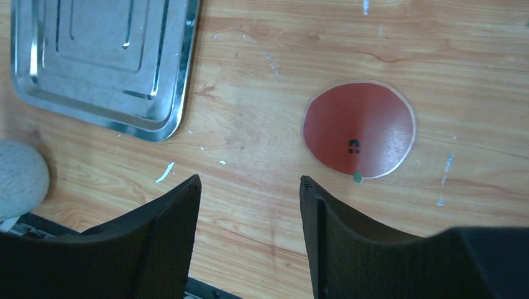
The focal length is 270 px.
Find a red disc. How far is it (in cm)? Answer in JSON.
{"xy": [360, 130], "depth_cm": 22.0}
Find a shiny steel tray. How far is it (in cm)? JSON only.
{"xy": [100, 56], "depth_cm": 30.1}
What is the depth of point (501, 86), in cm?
18.7
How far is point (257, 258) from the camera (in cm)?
26.5
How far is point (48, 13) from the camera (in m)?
0.320
